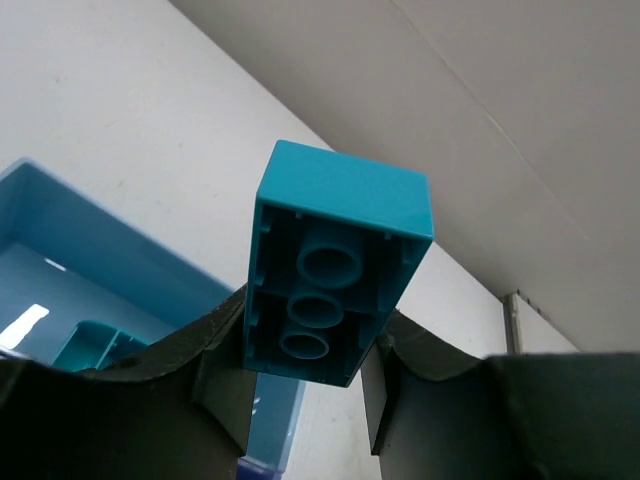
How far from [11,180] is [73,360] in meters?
0.082

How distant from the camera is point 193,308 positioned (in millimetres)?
226

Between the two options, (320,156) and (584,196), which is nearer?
(320,156)

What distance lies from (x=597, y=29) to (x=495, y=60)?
0.092 meters

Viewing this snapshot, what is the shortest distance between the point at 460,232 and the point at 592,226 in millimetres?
169

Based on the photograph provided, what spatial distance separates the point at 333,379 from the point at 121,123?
0.272 metres

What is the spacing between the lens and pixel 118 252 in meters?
0.202

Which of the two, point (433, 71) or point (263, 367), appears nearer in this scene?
point (263, 367)

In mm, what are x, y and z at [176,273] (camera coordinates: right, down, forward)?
(-77, 15, 206)

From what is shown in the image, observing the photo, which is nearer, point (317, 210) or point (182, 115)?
point (317, 210)

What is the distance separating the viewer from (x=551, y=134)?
45.6 cm

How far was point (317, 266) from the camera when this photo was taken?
8.6 centimetres

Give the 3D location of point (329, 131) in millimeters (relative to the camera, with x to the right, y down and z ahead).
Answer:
(9, -152, 523)

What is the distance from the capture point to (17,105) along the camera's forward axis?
248 mm

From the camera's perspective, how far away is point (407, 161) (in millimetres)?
524

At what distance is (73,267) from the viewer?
0.718 feet

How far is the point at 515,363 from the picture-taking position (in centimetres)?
3.3
